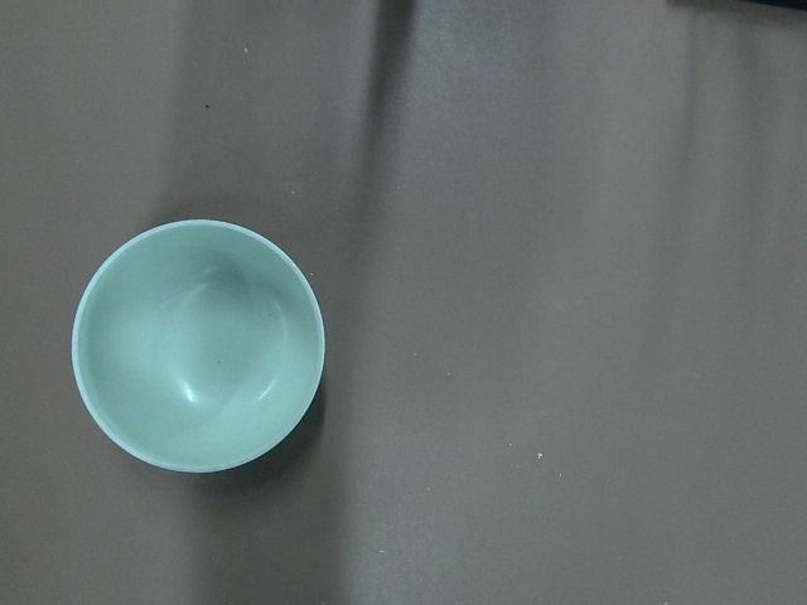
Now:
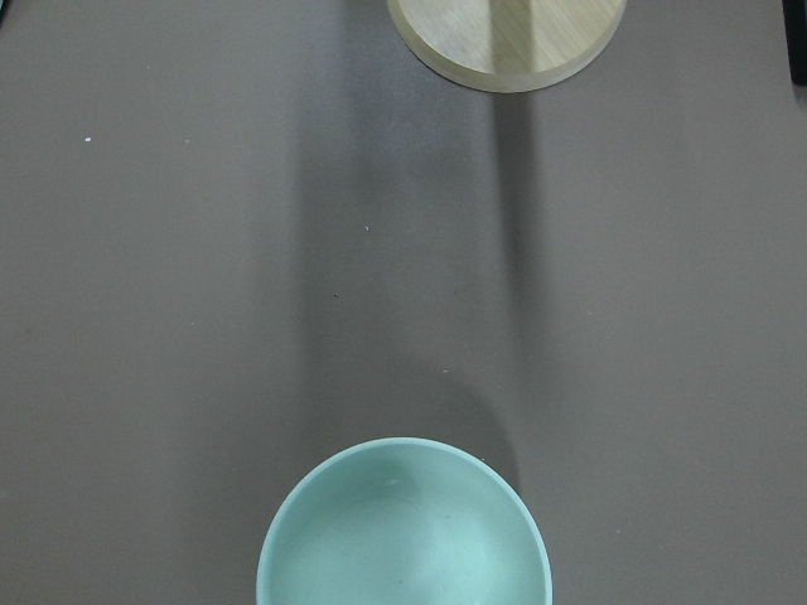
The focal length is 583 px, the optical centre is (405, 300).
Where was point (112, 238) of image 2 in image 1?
[11, 17]
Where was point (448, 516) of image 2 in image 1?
[269, 314]
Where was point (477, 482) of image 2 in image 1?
[285, 277]
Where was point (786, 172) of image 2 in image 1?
[640, 67]
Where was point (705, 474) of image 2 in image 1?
[500, 320]
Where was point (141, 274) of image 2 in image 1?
[33, 55]
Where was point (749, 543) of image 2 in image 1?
[524, 384]
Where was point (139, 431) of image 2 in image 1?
[11, 196]
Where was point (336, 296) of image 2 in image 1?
[206, 107]
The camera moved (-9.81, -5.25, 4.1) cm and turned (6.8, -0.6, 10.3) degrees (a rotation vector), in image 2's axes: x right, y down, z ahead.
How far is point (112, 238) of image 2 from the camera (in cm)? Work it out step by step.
In image 1: (11, 17)
Lens distortion: small
With the camera's turn undone = (11, 17) rotated by (-6.8, 0.6, -10.3) degrees = (0, 169)
Disparity in x = 0 - 112 = -112 px
Pixels from centre = 0 - 405 = -405 px
Depth = (focal length * move right - pixels from centre * move ahead) / disparity = (583 * (-9.81) - (-405) * 4.1) / (-112) = (-5719.23 - (-1660.5)) / (-112) = -4058.73 / (-112) = 36.2 cm
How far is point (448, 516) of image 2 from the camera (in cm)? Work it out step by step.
In image 1: (269, 314)
Lens distortion: small
With the camera's turn undone = (269, 314) rotated by (-6.8, 0.6, -10.3) degrees = (285, 407)
Disparity in x = 285 - 448 = -163 px
Pixels from centre = 285 - 405 = -120 px
Depth = (focal length * move right - pixels from centre * move ahead) / disparity = (583 * (-9.81) - (-120) * 4.1) / (-163) = (-5719.23 - (-492)) / (-163) = -5227.23 / (-163) = 32.1 cm
